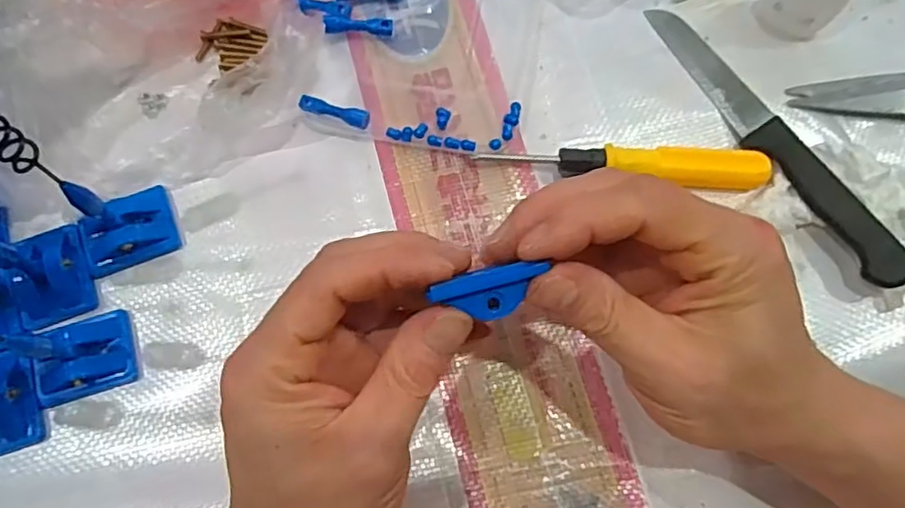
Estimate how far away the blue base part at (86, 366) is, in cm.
28.3
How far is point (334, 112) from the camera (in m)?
0.32
